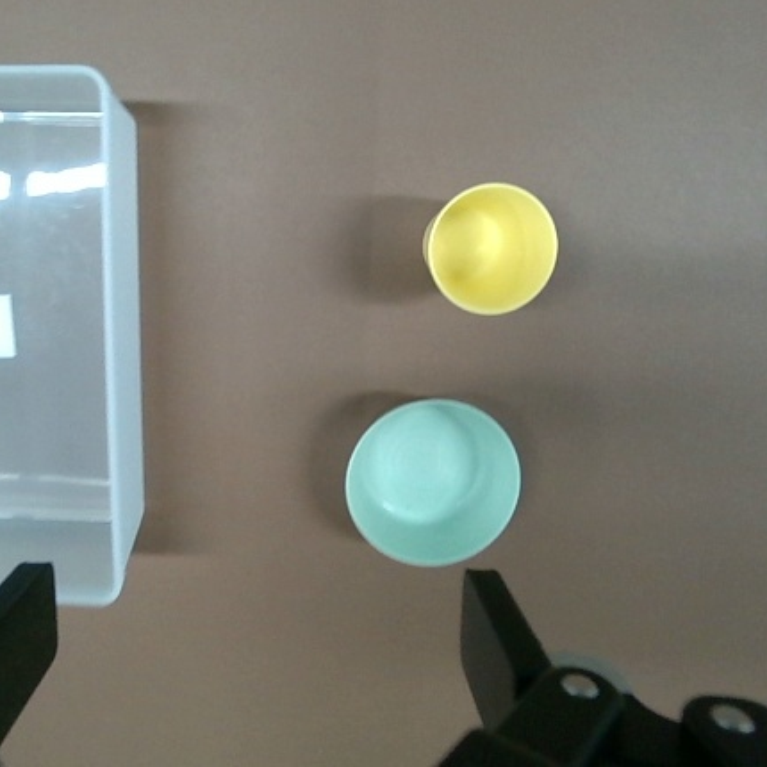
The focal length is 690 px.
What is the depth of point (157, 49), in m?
0.465
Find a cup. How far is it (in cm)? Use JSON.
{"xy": [489, 241], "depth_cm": 48.2}
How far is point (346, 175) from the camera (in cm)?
48.0
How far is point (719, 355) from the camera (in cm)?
50.0
